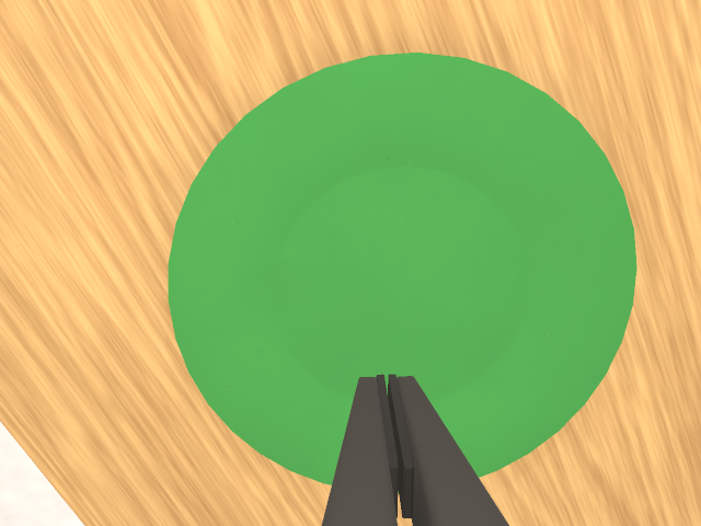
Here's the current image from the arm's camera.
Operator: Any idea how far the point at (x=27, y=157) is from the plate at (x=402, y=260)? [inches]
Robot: 6.7
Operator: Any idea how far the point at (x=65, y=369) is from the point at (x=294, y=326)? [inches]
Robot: 4.6
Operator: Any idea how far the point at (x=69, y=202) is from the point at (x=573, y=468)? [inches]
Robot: 11.4
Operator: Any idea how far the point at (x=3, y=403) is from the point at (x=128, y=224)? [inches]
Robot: 4.7
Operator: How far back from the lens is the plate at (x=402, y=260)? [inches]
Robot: 9.3
